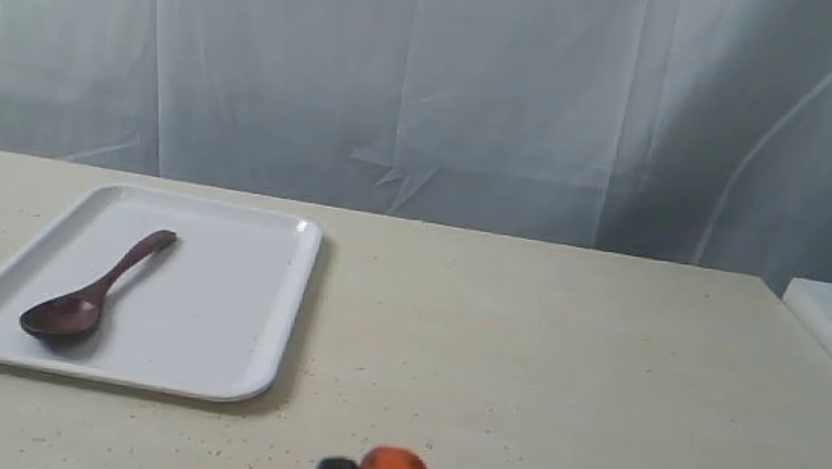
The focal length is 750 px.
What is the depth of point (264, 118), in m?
0.771
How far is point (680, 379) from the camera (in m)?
0.522
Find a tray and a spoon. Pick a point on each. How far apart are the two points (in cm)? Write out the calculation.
Tray: at (228, 316), depth ~ 50.1 cm
Spoon: at (92, 289), depth ~ 48.5 cm
Gap in the image plane ~ 8.6 cm
Depth gap = 50.1 - 48.5 = 1.6 cm
Total distance = sqrt(gap in the image plane**2 + depth gap**2) = sqrt(8.6**2 + 1.6**2) = 8.7 cm
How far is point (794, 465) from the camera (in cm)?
45.8
